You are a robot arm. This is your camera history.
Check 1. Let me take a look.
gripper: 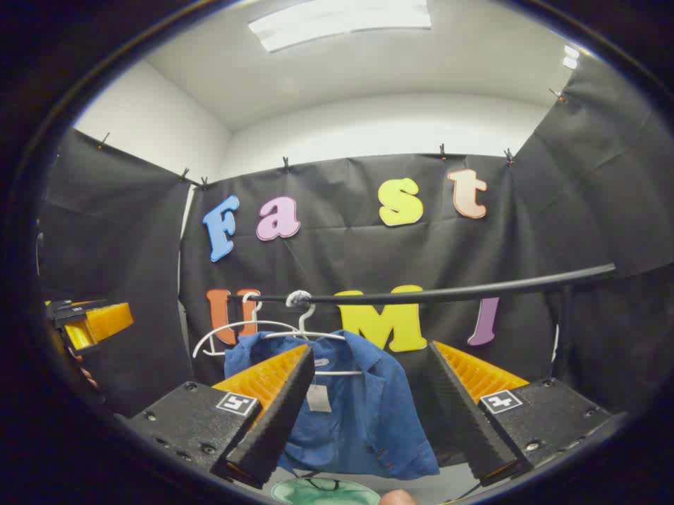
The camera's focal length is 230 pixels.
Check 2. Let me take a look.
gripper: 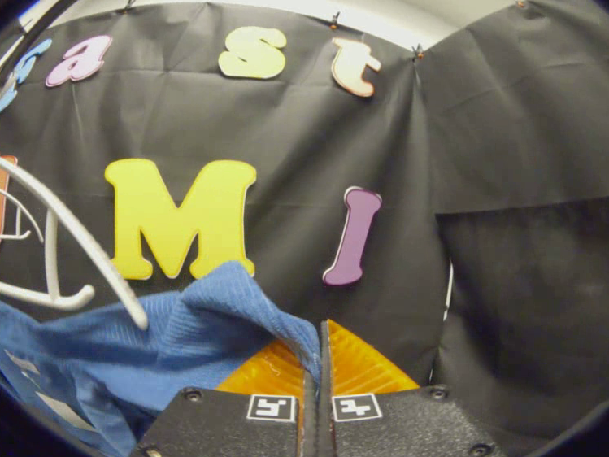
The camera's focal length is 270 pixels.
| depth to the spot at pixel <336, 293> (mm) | 683 |
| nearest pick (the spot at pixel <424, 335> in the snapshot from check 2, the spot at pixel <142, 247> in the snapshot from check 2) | spot at pixel <142, 247> in the snapshot from check 2 |
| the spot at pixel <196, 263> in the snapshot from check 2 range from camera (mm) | 544 |
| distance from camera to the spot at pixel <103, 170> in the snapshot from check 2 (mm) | 451 |
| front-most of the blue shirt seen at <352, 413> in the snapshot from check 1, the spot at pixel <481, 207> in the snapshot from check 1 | blue shirt seen at <352, 413> in the snapshot from check 1 |
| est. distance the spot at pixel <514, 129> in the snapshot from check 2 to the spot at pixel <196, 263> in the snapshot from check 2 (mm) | 864 |
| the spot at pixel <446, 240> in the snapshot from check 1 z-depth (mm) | 850 |
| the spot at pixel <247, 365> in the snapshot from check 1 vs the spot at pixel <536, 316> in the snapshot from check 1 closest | spot at pixel <247, 365> in the snapshot from check 1 |
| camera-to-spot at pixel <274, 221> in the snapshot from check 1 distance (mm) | 1010 |
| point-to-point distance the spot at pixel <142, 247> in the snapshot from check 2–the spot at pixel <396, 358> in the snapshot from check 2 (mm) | 845 |
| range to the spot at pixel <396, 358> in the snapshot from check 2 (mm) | 751 |
